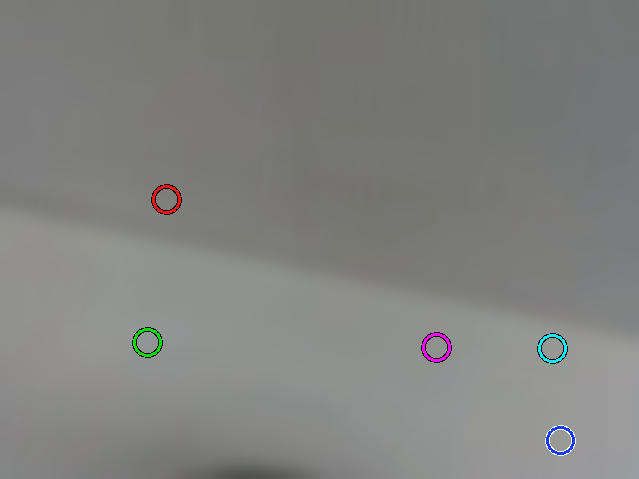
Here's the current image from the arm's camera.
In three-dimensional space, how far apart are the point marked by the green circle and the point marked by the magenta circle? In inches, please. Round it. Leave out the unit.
8

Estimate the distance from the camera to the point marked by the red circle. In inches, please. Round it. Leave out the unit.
18

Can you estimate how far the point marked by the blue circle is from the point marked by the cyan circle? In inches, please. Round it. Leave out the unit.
3

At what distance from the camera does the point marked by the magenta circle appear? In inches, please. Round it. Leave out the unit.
17

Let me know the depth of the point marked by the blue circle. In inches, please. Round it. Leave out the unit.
15

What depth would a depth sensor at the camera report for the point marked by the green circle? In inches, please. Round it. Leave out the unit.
17

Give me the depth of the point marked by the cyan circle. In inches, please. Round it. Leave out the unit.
17

